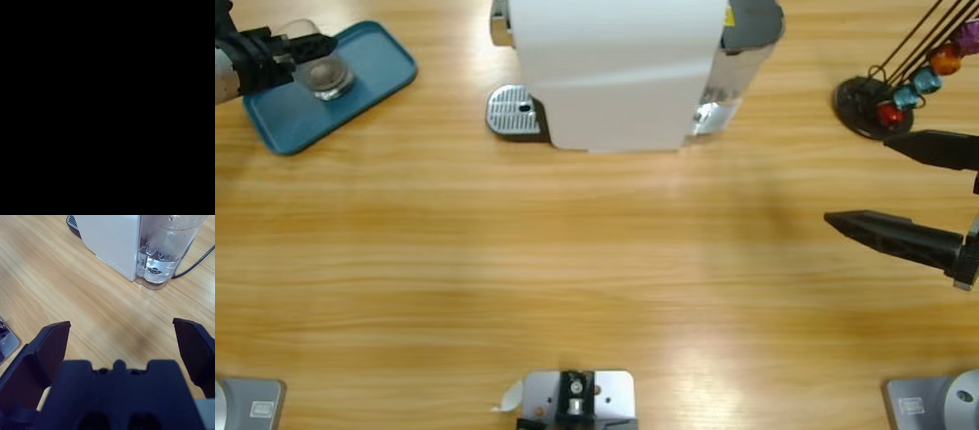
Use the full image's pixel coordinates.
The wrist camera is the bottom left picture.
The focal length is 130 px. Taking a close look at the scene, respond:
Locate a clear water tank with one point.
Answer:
(169, 246)

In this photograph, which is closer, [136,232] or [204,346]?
[204,346]

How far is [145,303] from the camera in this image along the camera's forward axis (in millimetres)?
297

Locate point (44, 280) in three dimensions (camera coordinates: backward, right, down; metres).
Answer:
(-0.353, -0.156, -0.106)

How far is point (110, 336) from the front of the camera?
28.3cm

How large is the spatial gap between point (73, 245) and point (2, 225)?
0.278 m

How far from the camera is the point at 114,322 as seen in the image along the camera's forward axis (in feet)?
0.957

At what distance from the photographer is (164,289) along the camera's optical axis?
0.991 ft

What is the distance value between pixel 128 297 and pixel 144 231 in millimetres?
133

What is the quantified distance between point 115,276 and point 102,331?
5.59 inches

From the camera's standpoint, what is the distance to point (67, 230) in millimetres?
402

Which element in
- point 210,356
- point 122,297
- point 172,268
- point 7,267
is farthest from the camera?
point 7,267

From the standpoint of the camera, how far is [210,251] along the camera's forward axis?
314 millimetres

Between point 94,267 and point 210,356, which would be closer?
point 210,356

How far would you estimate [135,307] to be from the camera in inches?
11.68

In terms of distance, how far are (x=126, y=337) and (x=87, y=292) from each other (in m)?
0.143

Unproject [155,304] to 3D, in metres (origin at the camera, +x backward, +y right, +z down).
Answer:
(-0.293, 0.107, -0.040)

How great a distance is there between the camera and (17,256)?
0.392 m
